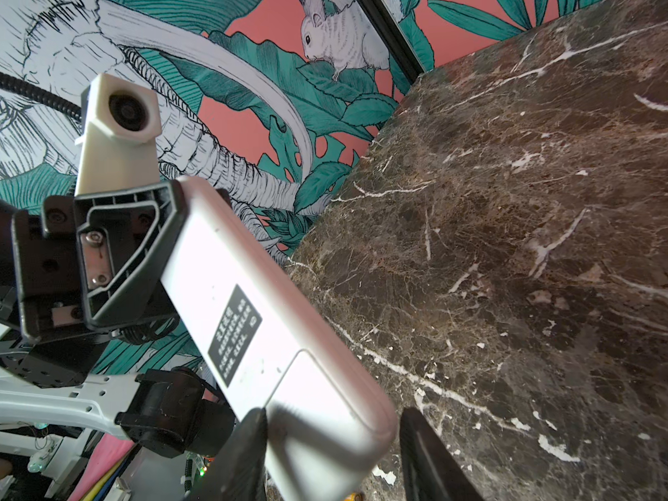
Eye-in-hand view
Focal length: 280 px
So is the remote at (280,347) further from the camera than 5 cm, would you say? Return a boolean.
True
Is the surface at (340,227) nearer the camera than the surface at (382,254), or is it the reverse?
The surface at (382,254)
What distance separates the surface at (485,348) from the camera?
Around 23.8 cm
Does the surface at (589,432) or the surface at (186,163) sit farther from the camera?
The surface at (186,163)
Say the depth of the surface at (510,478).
Around 18.2 cm
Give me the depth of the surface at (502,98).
Around 40.9 cm
